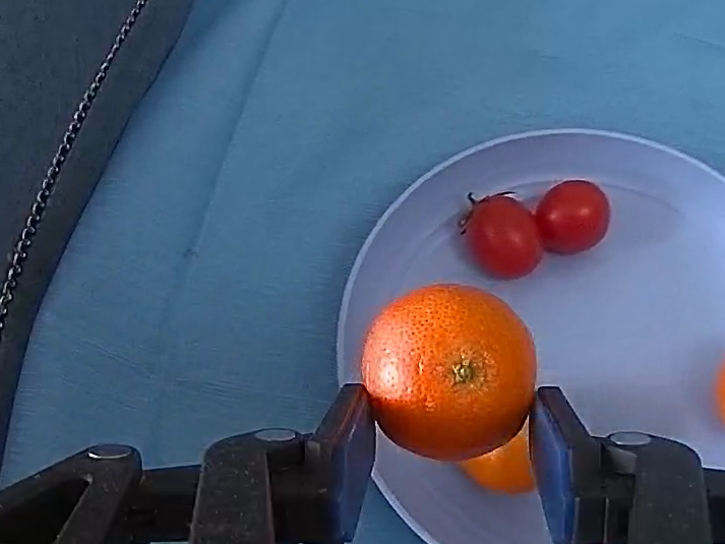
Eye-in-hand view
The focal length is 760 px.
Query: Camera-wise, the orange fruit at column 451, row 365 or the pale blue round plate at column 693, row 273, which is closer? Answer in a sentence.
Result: Of the orange fruit at column 451, row 365 and the pale blue round plate at column 693, row 273, the camera is closer to the orange fruit.
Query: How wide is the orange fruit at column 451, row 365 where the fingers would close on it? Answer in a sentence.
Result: The orange fruit at column 451, row 365 is roughly 32 mm across.
